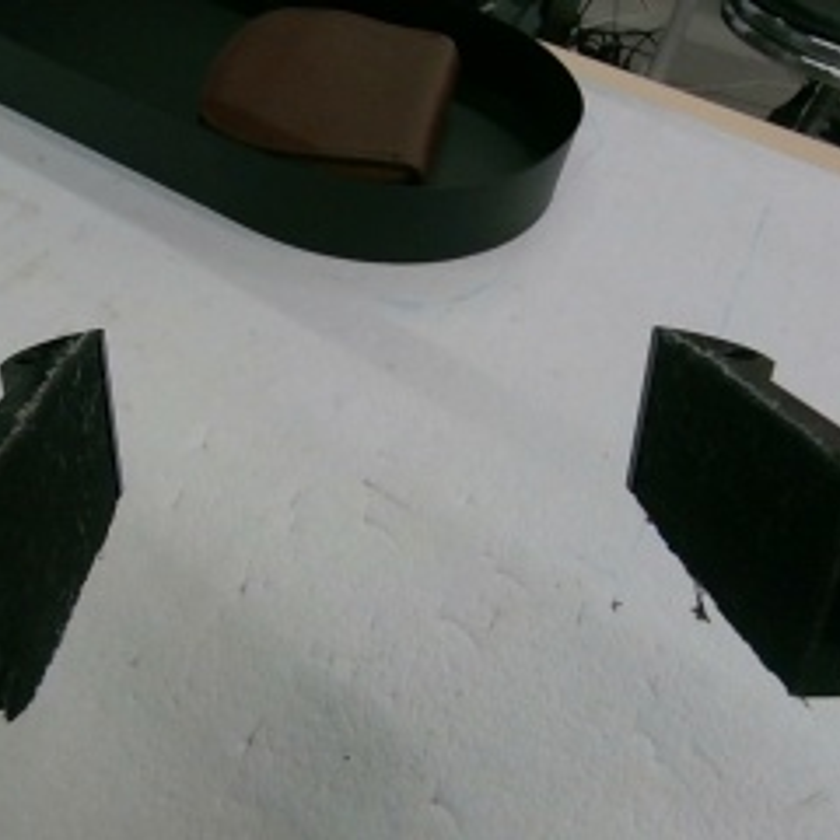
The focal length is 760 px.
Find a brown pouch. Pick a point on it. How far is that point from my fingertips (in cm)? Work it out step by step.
Where the fingertips would meet: pixel (374, 463), depth ~ 11.2 cm
Brown pouch: pixel (327, 89), depth ~ 26.9 cm
Ahead = object depth - fingertip depth = 26.9 - 11.2 = 15.7 cm
Right of the fingertips ~ -0.4 cm
Down from the fingertips ~ -12.3 cm
Total distance = sqrt(ahead**2 + right**2 + down**2) = sqrt(15.7**2 + (-0.4)**2 + (-12.3)**2) = 19.9 cm
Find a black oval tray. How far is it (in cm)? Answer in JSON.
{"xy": [138, 57], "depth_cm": 33.2}
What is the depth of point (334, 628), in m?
0.17
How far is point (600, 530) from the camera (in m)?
0.19
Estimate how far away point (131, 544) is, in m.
0.18
